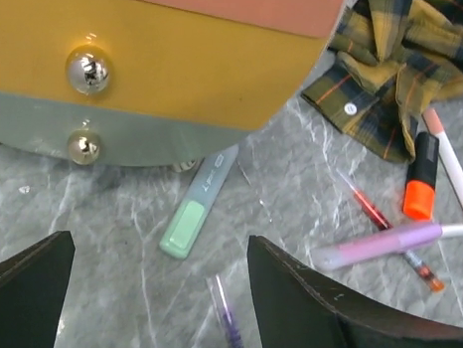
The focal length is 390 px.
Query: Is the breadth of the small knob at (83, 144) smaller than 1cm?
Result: No.
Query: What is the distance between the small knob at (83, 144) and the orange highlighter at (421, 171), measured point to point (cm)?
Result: 33.0cm.
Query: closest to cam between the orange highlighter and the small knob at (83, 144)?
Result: The small knob.
